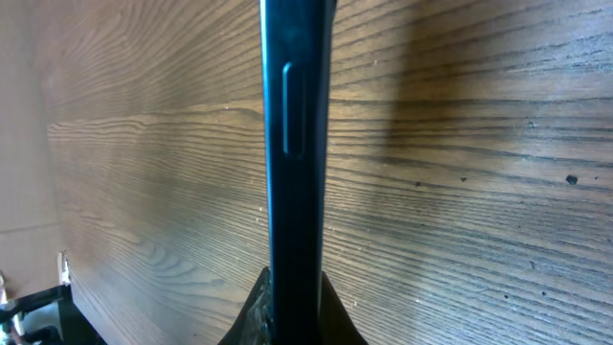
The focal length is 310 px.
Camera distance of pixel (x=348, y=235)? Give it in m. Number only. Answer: 0.197
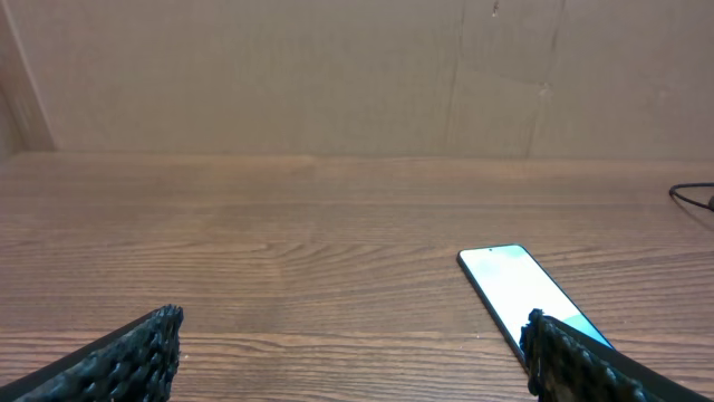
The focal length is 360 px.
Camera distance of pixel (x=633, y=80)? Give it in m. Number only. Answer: 0.564
